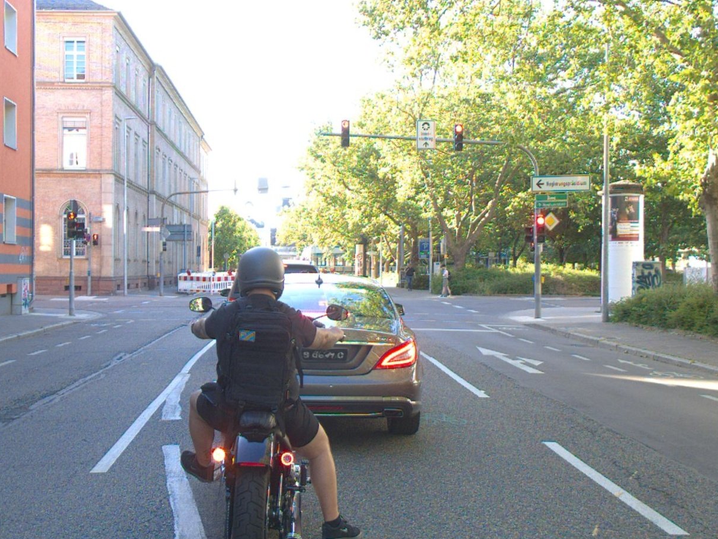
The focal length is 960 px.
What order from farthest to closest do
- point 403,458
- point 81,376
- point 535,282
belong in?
point 535,282, point 81,376, point 403,458

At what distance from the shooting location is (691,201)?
26.8 m

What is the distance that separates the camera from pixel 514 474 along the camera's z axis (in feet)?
24.1

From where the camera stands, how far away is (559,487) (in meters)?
6.95

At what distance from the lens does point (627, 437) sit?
8.99 m

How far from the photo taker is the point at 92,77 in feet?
156

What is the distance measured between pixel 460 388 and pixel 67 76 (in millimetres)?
40273

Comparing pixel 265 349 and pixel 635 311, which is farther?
pixel 635 311

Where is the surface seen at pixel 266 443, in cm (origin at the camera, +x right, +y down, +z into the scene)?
(-46, 82, 473)

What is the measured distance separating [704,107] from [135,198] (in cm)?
3775

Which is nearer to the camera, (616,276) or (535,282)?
(616,276)

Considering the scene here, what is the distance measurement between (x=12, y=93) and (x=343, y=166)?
48.1m

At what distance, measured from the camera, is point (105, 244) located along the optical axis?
4743 centimetres

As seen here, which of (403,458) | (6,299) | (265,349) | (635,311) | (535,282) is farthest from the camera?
(535,282)

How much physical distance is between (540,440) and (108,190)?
4161cm

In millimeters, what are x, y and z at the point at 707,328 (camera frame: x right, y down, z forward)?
(7478, 1201, 20987)

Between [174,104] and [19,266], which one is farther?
[174,104]

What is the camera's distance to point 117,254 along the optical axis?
1964 inches

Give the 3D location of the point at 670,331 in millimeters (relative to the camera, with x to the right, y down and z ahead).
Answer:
(7153, 1360, 22441)

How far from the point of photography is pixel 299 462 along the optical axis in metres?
4.60

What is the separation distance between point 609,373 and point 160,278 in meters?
50.2

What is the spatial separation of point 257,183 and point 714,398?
41.1 meters

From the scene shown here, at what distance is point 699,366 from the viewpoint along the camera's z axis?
16.5m
